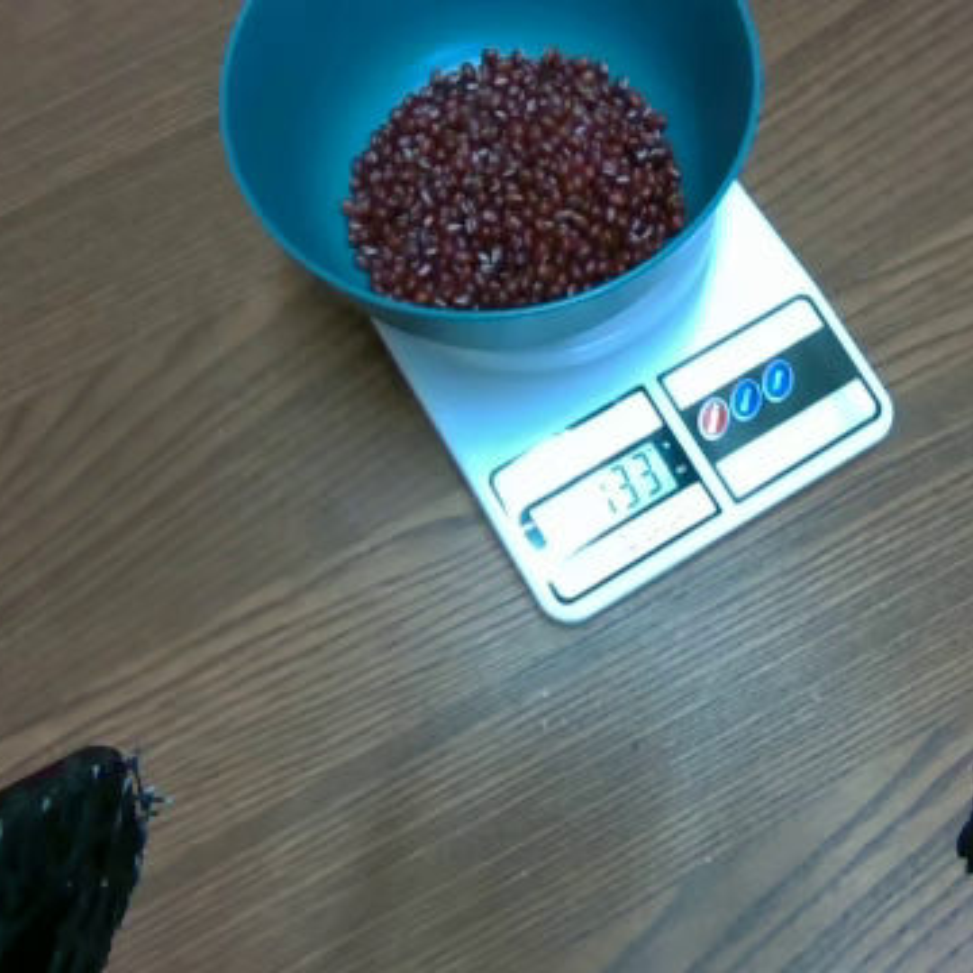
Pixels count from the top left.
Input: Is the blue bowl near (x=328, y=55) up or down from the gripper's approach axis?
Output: It's up in the gripper's frame.
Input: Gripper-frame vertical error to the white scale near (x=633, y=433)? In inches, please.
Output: It's 2.1 inches down.
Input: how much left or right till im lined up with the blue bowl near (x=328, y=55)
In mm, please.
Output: About 85 millimeters to the left.
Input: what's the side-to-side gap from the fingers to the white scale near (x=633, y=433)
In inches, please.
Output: About 1.0 inches to the right, I think.
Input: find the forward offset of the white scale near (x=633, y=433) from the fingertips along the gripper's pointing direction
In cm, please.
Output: About 23.0 centimeters along the axis.
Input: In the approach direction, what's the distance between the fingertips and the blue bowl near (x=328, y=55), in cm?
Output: 27.2 centimeters.
